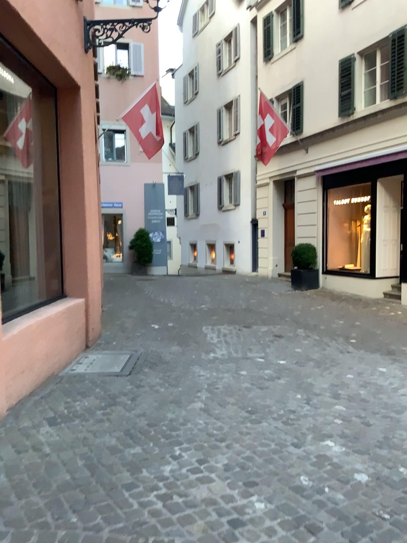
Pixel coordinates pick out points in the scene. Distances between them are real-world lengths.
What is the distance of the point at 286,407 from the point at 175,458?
132 cm

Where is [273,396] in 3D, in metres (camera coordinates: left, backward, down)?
(-0.63, -4.03, 1.17)

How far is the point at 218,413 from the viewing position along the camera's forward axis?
3.54 metres

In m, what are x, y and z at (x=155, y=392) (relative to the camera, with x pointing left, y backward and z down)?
(0.42, -3.99, 1.12)

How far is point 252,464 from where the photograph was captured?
2.75m

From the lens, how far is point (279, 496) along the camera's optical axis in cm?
242

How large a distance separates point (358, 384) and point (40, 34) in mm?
4632

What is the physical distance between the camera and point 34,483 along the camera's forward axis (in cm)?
241

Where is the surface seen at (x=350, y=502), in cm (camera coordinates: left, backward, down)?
(-78, -239, 125)

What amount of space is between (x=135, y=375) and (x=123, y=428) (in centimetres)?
130

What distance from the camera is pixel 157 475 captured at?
8.43 ft

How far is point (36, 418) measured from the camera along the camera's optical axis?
10.9 ft

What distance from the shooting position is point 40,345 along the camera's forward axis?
13.6 feet

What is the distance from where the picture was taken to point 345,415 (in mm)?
3707

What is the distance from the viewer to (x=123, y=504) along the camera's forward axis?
88.7 inches
